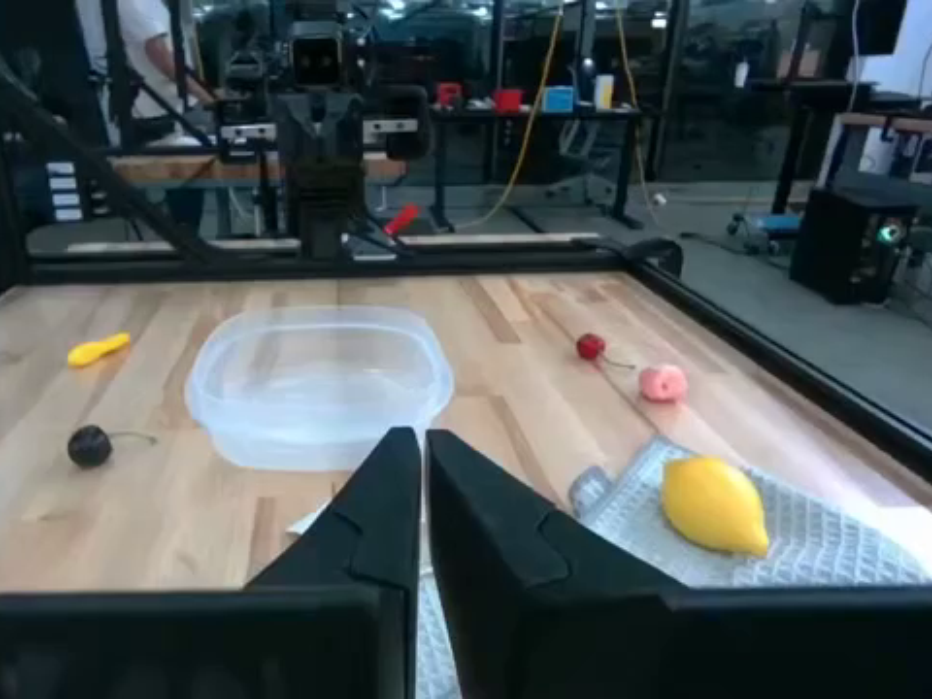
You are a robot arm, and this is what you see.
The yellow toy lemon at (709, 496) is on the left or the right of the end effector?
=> It's right for the yellow toy lemon at (709, 496).
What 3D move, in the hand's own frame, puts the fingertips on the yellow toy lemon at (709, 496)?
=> Go 16.2 cm right, 13.0 cm down and 18.2 cm forward.
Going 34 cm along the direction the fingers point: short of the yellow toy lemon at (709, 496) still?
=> No
